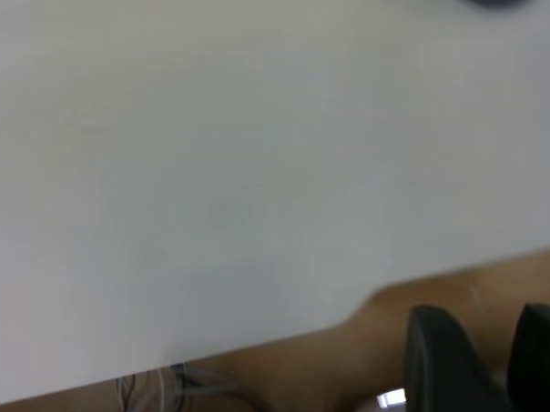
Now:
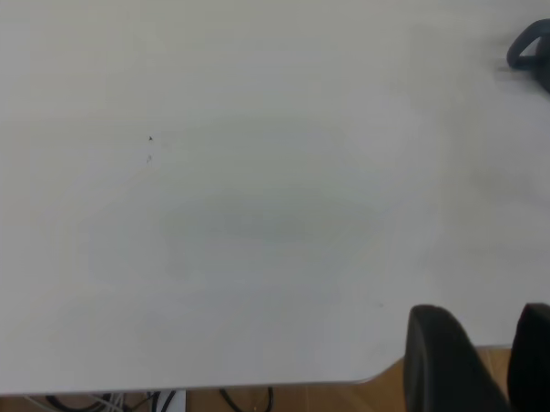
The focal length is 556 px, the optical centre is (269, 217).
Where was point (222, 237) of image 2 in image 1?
[185, 217]
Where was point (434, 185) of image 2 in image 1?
[377, 127]
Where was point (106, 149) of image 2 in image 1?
[50, 147]
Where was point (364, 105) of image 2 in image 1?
[298, 52]
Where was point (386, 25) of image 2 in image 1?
out of view
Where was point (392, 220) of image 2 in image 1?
[342, 170]
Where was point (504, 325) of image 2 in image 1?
[454, 251]
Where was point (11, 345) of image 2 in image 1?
[13, 356]
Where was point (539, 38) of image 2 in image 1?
out of view
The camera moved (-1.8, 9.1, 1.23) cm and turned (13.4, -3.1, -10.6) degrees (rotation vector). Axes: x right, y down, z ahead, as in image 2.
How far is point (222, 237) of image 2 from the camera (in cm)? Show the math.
In image 1: (185, 217)
Lens distortion: small
Corrected for the turn = (185, 217) rotated by (-13.4, 3.1, 10.6) degrees = (203, 335)
Disparity in y = 335 − 237 = 98 px
Pixels from centre = 335 − 217 = 118 px
Depth = (focal length × move down − pixels from centre × move ahead) / disparity = (556 × 9.1 − 118 × 1.23) / 98 = (5059.6 − 145.14) / 98 = 4914.46 / 98 = 50.1 cm
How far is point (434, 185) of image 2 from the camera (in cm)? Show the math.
In image 1: (377, 127)
Lens distortion: small
Corrected for the turn = (377, 127) rotated by (-13.4, 3.1, 10.6) degrees = (411, 281)
Disparity in y = 281 − 185 = 96 px
Pixels from centre = 281 − 217 = 64 px
Depth = (focal length × move down − pixels from centre × move ahead) / disparity = (556 × 9.1 − 64 × 1.23) / 96 = (5059.6 − 78.72) / 96 = 4980.88 / 96 = 51.9 cm
